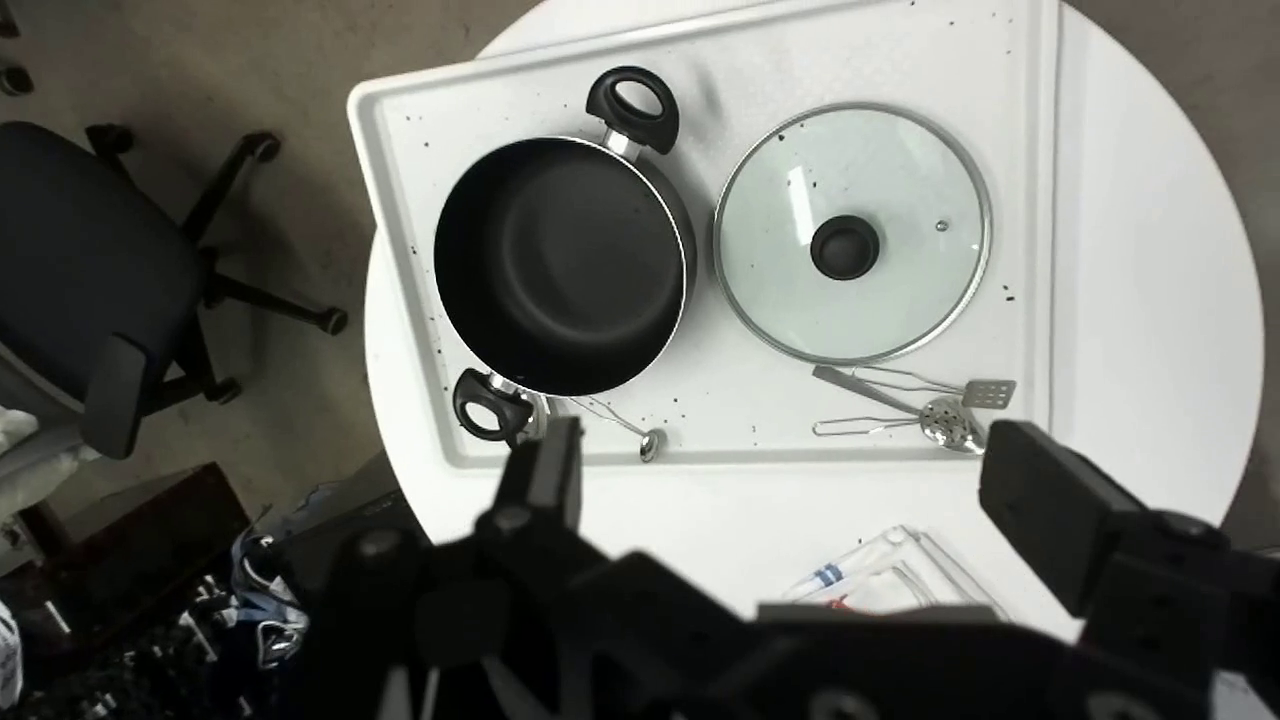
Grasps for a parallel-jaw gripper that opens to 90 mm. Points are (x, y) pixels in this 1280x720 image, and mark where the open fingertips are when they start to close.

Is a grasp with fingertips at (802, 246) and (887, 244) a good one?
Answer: Yes

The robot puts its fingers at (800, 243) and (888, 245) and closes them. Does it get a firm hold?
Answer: Yes

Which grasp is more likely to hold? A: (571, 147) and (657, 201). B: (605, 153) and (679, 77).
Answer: B

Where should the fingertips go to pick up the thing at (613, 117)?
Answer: [[627, 174], [700, 103]]

